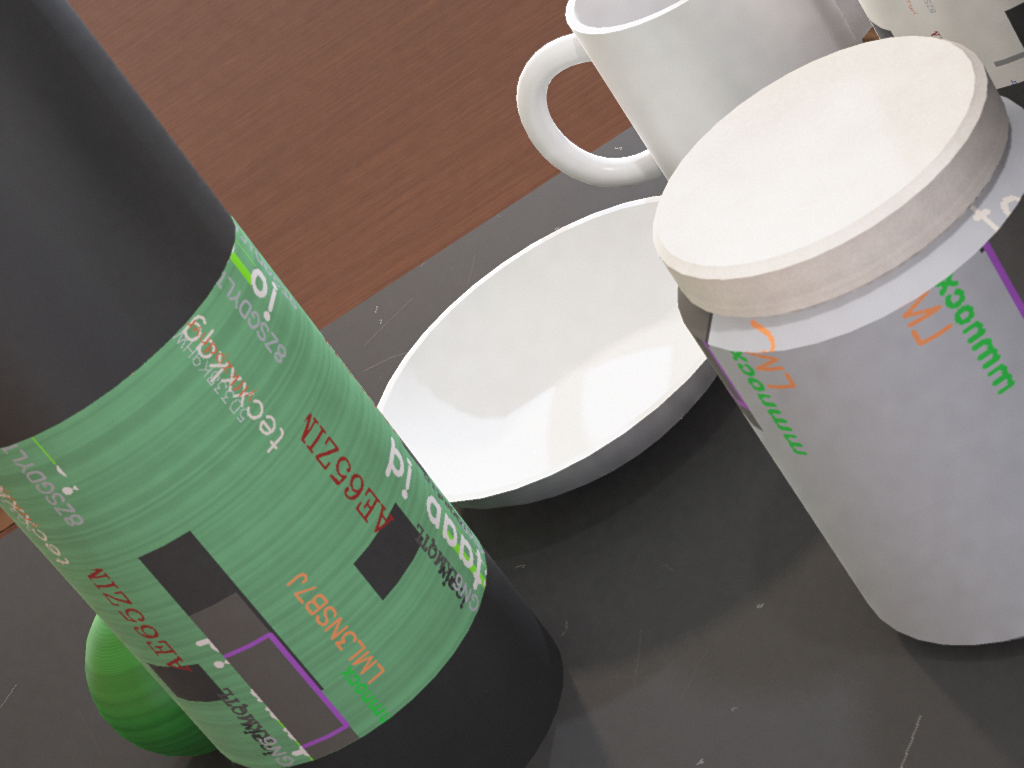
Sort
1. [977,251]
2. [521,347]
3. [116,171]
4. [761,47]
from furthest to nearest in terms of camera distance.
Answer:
[521,347] > [761,47] > [116,171] > [977,251]

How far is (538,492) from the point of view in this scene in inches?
25.38

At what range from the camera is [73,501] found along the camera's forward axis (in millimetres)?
528

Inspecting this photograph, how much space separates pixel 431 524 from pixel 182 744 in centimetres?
12.6

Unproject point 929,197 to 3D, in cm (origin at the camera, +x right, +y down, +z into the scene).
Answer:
(8.5, -3.8, 46.4)

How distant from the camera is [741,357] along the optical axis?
49.1cm

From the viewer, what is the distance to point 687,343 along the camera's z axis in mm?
697

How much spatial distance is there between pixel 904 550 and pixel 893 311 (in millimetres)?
68

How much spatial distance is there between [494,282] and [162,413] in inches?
9.61

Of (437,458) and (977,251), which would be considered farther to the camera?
(437,458)

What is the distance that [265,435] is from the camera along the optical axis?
21.01 inches

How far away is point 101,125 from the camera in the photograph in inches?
19.93

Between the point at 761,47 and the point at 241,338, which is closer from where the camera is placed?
the point at 241,338

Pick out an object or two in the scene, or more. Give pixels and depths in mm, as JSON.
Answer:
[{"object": "bowl", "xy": [551, 366], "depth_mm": 732}]

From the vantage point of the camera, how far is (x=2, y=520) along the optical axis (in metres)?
2.804

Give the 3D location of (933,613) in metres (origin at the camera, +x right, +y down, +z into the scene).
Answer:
(0.097, 0.053, 0.522)

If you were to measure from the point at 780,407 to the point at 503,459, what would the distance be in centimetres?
21.8

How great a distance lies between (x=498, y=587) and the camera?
1.955ft
